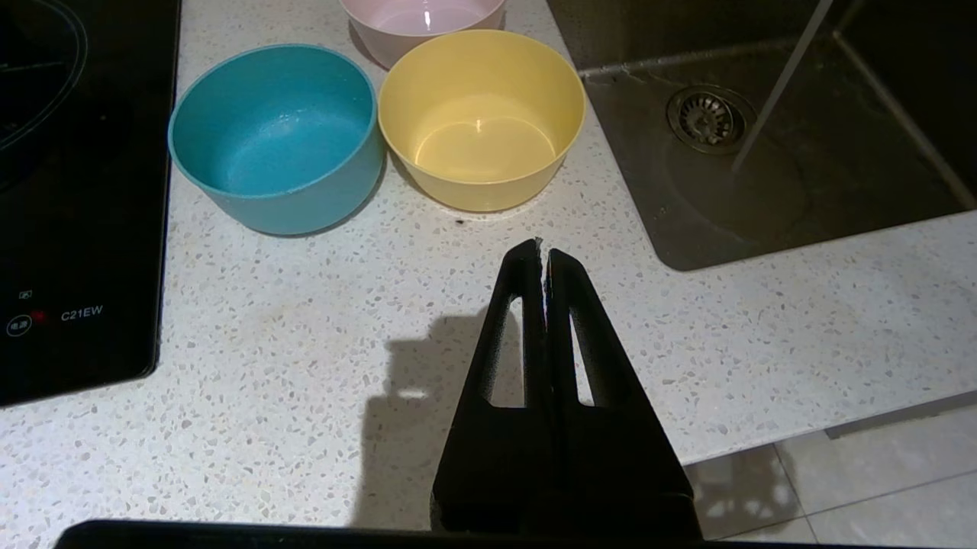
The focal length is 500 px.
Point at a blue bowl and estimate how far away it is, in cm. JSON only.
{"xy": [278, 137], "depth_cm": 33.4}
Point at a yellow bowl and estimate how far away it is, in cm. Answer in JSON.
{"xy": [481, 118], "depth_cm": 34.0}
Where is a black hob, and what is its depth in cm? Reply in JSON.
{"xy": [77, 191], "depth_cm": 31.9}
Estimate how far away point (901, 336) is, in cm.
27.8
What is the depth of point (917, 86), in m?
0.35
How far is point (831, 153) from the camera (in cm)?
34.3
